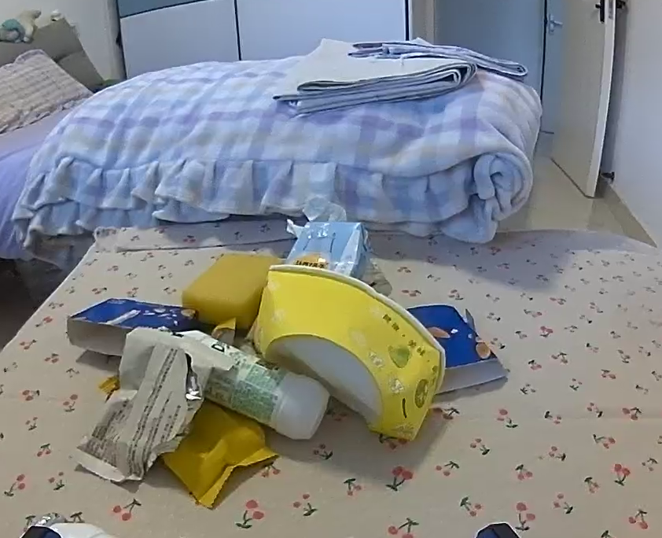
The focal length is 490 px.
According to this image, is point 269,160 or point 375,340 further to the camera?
point 269,160

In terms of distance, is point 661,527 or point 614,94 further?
point 614,94

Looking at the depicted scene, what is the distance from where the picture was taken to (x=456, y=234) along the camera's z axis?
0.510 meters

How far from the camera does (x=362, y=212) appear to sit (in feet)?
1.631

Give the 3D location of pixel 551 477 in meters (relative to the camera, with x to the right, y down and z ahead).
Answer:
(0.138, 0.116, 0.253)

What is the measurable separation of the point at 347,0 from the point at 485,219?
7.042 ft

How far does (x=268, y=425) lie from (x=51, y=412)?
16.3 cm

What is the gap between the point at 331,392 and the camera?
0.898 ft

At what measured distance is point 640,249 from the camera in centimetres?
58.3

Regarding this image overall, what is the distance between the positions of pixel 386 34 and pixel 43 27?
166.2 centimetres

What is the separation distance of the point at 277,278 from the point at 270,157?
238 millimetres

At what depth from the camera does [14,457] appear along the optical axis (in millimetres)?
250

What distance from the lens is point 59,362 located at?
343 mm

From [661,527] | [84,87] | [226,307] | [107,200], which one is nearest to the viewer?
[661,527]

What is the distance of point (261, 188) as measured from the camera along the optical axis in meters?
0.510

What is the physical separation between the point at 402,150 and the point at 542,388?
0.272 meters

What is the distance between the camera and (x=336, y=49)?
66.5 cm

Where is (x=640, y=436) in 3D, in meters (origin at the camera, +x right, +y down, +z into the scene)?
(0.226, 0.101, 0.282)

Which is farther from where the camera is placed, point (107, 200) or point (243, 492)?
point (107, 200)

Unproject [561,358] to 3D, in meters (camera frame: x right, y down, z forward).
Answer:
(0.189, 0.062, 0.360)

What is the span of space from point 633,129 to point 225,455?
212.0 cm

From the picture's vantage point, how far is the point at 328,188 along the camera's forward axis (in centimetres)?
47.8

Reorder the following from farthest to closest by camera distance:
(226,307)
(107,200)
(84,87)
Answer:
(84,87)
(107,200)
(226,307)
